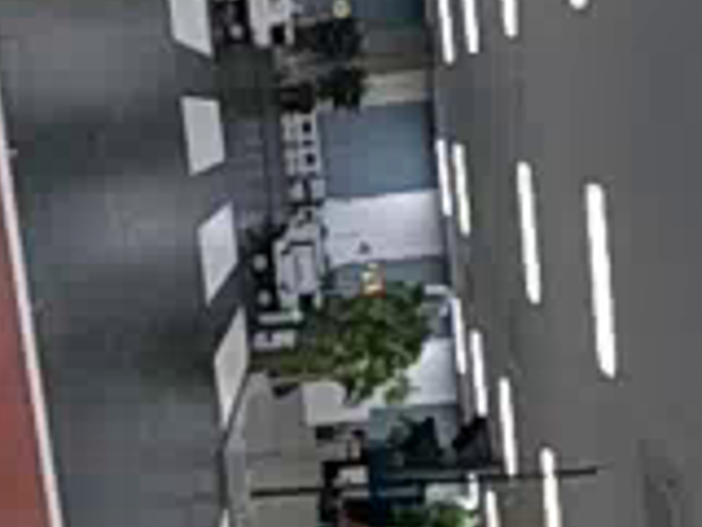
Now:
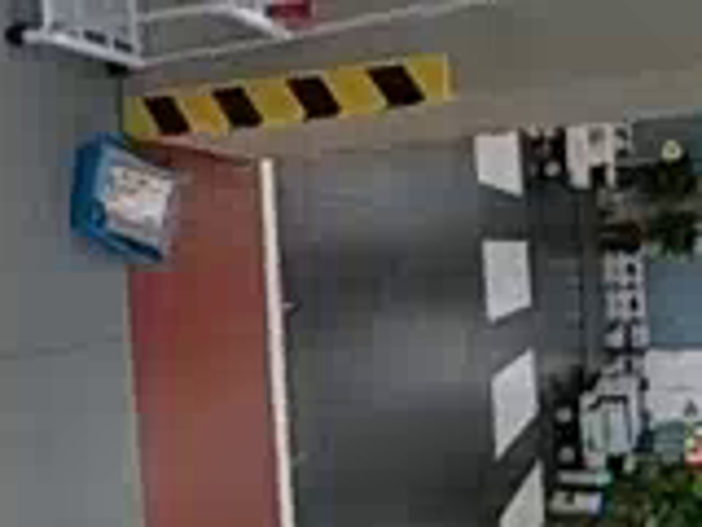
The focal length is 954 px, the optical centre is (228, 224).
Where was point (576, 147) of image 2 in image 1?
[258, 6]
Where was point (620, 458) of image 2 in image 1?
[310, 296]
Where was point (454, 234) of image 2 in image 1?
[156, 89]
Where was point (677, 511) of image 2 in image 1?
[360, 334]
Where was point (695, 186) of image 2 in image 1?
[359, 45]
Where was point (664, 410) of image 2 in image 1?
[341, 254]
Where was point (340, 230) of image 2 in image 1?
[54, 83]
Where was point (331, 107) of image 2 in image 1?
out of view
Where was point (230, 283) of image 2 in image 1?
out of view
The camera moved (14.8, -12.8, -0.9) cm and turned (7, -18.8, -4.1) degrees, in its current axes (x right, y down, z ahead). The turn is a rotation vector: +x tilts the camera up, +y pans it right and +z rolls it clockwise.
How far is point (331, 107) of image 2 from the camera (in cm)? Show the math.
Match in image 1: out of view, so can't triangulate
Depth ~ 212.3 cm
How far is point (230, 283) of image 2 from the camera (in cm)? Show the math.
Match in image 1: out of view, so can't triangulate
Depth ~ 285.4 cm
